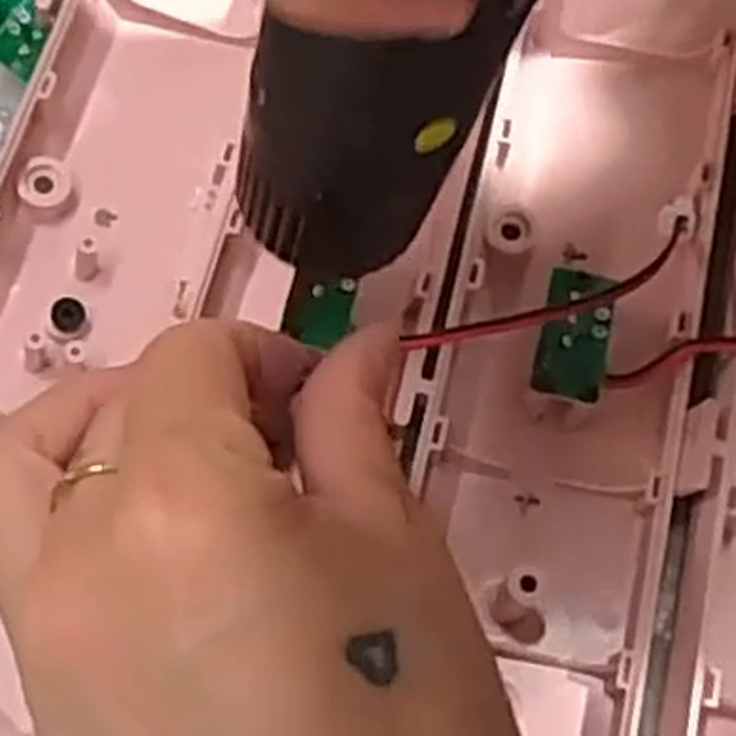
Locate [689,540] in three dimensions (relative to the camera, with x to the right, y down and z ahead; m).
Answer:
(0.063, 0.034, 0.242)

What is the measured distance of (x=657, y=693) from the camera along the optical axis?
22.9cm

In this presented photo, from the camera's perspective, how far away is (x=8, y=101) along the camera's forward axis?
299 millimetres

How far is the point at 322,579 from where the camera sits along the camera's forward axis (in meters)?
0.17

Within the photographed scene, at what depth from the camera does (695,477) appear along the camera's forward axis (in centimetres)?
24.4

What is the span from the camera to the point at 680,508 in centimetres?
24.4

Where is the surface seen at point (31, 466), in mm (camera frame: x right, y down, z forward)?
(-60, 17, 210)

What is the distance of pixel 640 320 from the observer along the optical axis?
0.868 feet

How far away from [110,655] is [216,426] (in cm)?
3.7

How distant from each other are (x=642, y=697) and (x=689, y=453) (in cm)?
5.0

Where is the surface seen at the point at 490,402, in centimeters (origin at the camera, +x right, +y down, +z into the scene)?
(2.7, 0.8, 26.8)

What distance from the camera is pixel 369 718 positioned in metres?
0.17

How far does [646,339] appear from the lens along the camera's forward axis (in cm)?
26.3

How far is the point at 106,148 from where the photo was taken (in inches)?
11.83

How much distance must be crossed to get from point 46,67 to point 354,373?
0.11 metres
